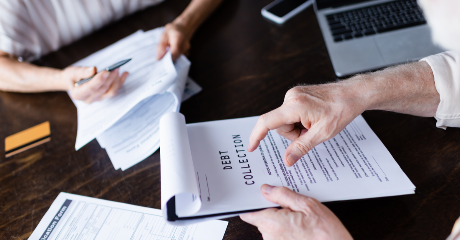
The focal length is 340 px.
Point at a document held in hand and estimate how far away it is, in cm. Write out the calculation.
Location: (242, 173)
Endpoints: (161, 169), (398, 168)
Span in pixels = sqrt((398 - 161)^2 + (169 - 168)^2) = 237 px
Physical span: about 28.1 cm
Distance from the camera = focal length * physical span / span in pixels = 340 * 28.1 / 237 = 40.3 cm
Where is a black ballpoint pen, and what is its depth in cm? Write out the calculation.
Location: (107, 69)
Endpoints: (75, 85), (132, 58)
Span in pixels = sqrt((132 - 75)^2 + (85 - 58)^2) = 63 px
Physical span: about 10.2 cm
Distance from the camera = focal length * physical span / span in pixels = 340 * 10.2 / 63 = 55.0 cm
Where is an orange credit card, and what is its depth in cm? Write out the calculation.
Location: (27, 139)
Endpoints: (4, 149), (49, 128)
Span in pixels = sqrt((49 - 4)^2 + (149 - 128)^2) = 50 px
Physical span: about 7.7 cm
Distance from the camera = focal length * physical span / span in pixels = 340 * 7.7 / 50 = 52.4 cm
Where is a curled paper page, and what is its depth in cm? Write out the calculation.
Location: (177, 168)
Endpoints: (170, 112), (182, 216)
Span in pixels = sqrt((182 - 170)^2 + (216 - 112)^2) = 105 px
Physical span: about 11.8 cm
Distance from the camera = focal length * physical span / span in pixels = 340 * 11.8 / 105 = 38.2 cm
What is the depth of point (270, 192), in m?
0.38
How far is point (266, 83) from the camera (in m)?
0.56
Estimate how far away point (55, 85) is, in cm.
59.3
